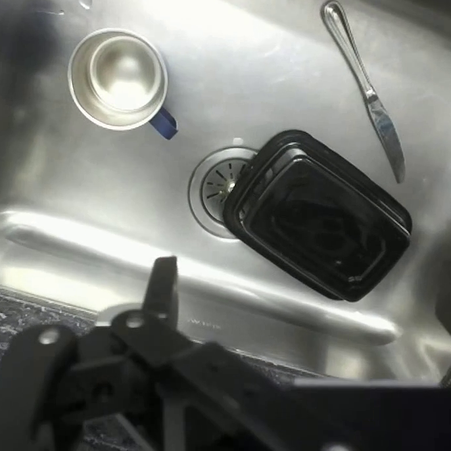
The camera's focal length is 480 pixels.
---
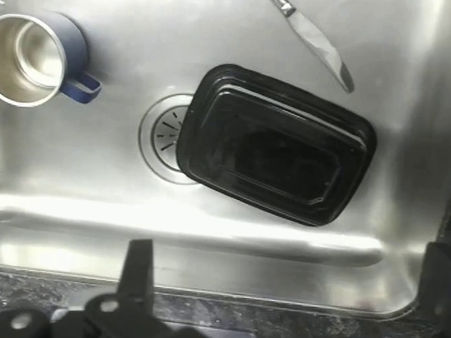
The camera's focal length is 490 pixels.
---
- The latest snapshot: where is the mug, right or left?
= left
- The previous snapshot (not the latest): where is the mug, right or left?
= left
